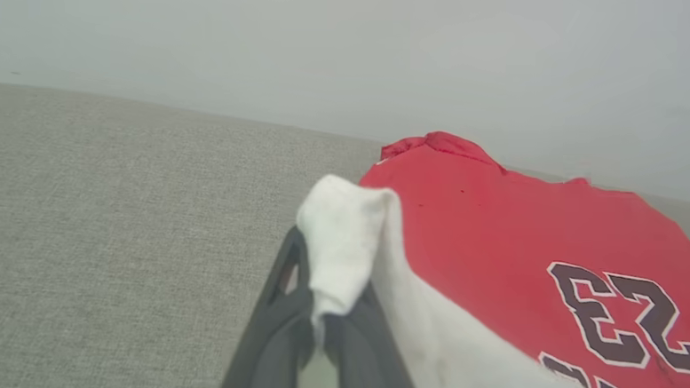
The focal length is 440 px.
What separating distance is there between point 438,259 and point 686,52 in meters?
0.565

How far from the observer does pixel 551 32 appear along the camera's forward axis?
22.39 inches

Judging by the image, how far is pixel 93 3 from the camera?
0.505 meters

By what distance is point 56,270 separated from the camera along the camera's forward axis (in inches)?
8.49

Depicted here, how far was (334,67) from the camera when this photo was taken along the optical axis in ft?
1.862

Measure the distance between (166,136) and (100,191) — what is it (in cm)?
9.8

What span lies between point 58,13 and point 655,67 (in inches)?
30.63

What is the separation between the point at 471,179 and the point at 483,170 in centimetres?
2.7

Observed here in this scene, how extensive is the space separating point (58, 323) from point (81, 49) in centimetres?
46.0

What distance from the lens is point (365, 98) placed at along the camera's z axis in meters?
0.595

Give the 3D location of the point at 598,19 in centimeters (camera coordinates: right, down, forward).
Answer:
(32.3, -22.3, 56.5)

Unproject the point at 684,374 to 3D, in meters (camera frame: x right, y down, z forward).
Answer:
(0.203, 0.108, 0.256)

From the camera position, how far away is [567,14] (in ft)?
1.828

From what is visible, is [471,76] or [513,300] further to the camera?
[471,76]

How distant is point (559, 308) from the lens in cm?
27.8

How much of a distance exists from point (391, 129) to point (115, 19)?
0.374 meters

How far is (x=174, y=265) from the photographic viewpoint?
9.28 inches

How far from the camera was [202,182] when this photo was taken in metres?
0.308

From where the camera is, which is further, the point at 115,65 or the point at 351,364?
the point at 115,65

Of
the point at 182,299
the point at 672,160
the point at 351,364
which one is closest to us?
the point at 351,364

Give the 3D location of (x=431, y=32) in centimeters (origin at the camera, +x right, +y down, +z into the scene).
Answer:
(10.7, -20.3, 55.5)

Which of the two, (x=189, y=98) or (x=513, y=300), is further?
(x=189, y=98)

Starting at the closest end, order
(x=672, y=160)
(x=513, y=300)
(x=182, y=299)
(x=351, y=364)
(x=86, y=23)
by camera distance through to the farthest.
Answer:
(x=351, y=364), (x=182, y=299), (x=513, y=300), (x=86, y=23), (x=672, y=160)
